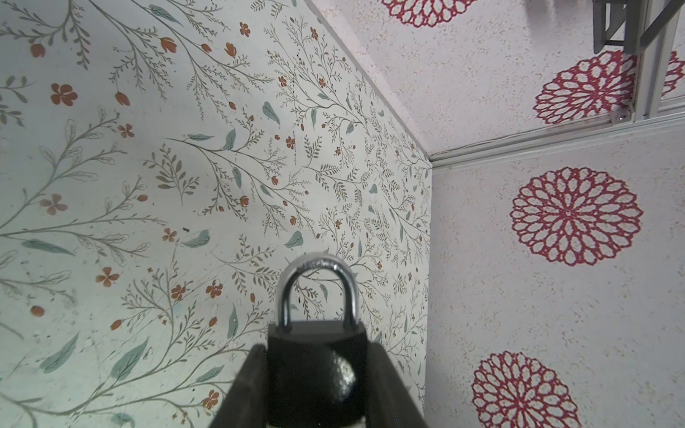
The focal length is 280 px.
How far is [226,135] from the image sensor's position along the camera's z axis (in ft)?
1.004

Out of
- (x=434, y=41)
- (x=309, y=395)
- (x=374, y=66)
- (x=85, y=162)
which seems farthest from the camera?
(x=374, y=66)

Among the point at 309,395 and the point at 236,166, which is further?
the point at 236,166

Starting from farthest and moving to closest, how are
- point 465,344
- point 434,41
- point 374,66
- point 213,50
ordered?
point 465,344, point 374,66, point 434,41, point 213,50

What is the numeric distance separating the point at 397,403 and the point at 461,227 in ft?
2.478

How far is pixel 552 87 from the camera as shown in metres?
0.598

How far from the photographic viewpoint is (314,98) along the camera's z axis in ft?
1.415

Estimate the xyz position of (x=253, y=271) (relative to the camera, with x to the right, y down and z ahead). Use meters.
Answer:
(-0.104, 0.061, 0.321)

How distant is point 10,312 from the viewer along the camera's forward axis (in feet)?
0.559

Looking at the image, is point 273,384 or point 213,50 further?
point 213,50

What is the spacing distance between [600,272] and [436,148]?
42.7cm

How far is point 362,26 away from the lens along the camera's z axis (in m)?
0.523

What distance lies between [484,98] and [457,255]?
354 mm

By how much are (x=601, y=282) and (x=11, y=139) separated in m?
0.845

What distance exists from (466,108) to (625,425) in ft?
1.955

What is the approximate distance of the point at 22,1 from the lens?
0.588 ft

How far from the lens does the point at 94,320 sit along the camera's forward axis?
0.674 feet

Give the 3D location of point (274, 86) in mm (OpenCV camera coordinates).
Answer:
(-94, -161, 367)

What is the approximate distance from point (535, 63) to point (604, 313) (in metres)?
0.453

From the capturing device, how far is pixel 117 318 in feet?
0.712

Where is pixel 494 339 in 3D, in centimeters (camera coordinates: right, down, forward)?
(32.2, 24.9, 65.4)

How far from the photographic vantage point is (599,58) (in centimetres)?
53.1

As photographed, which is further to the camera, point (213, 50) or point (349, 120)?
point (349, 120)
